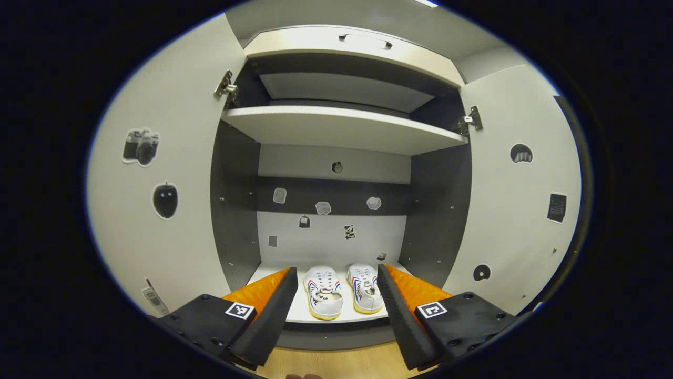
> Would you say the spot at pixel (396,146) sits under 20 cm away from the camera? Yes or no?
no
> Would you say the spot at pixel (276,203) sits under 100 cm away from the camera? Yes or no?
yes
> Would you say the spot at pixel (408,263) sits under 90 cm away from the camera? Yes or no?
yes
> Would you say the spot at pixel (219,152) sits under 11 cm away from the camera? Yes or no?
no
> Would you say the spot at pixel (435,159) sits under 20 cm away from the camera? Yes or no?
no
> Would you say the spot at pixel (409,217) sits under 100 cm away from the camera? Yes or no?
yes
